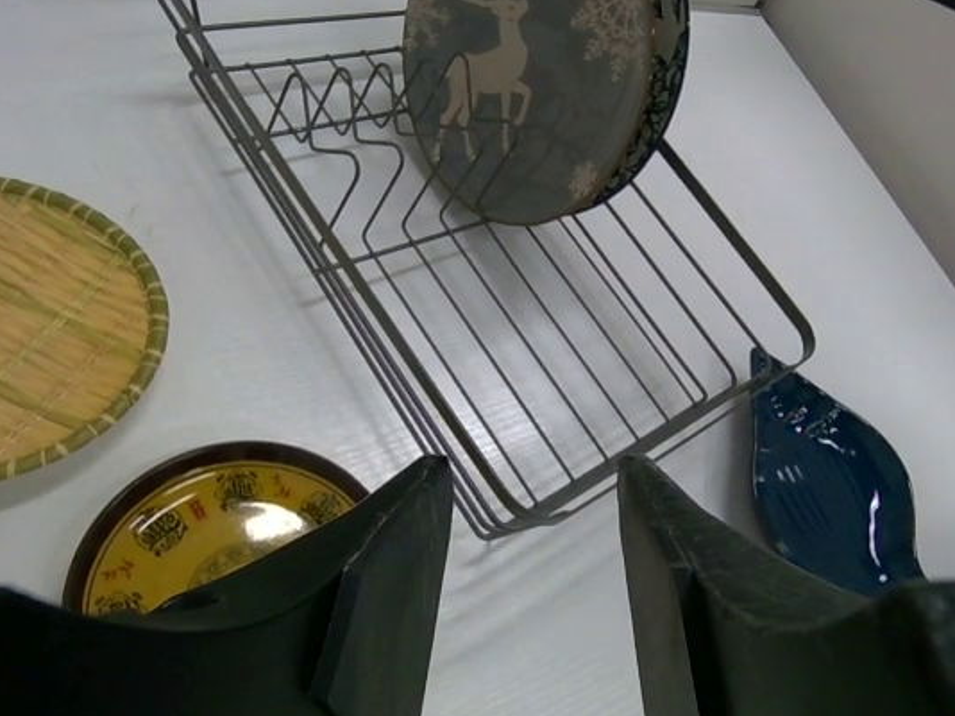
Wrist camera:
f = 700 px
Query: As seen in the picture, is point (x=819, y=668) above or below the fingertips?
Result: below
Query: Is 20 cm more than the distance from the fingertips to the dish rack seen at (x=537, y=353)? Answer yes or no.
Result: no
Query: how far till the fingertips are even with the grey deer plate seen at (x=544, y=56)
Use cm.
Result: about 35.8 cm
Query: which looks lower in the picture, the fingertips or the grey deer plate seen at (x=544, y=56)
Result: the fingertips
